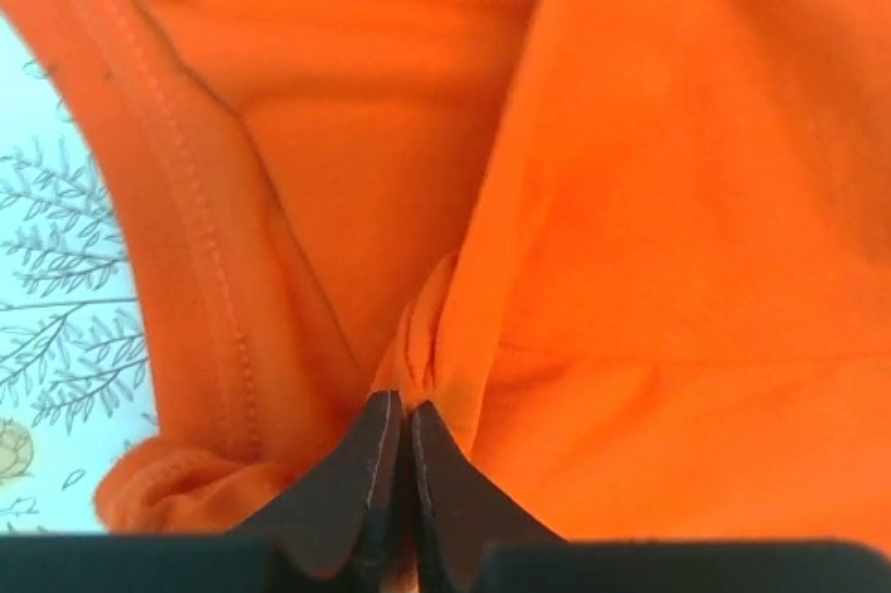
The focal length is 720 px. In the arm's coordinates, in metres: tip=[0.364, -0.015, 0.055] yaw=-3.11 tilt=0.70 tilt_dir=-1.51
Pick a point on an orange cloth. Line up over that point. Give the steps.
Orange cloth: at (626, 170)
Where the gripper would land: (404, 394)
Error right in the picture ≈ 0.051 m
Error up in the picture ≈ 0.050 m
Picture right, in the arm's axes = (cos(yaw), sin(yaw)) = (cos(-3.11), sin(-3.11)) = (-1.000, -0.032)
Picture up, in the arm's axes = (-sin(yaw), cos(yaw)) = (0.032, -1.000)
Move = error right × picture right + error up × picture up = 0.051 × (-1.000, -0.032) + 0.050 × (0.032, -1.000) = (-0.049, -0.052) m
Goal = tip + move = (0.364, -0.015) + (-0.049, -0.052) = (0.315, -0.067) m
Length of the move = √((-0.049)² + (-0.052)²) = 0.071 m
Lined up already (within 0.02 m)? 0.071 ≥ 0.02, so no
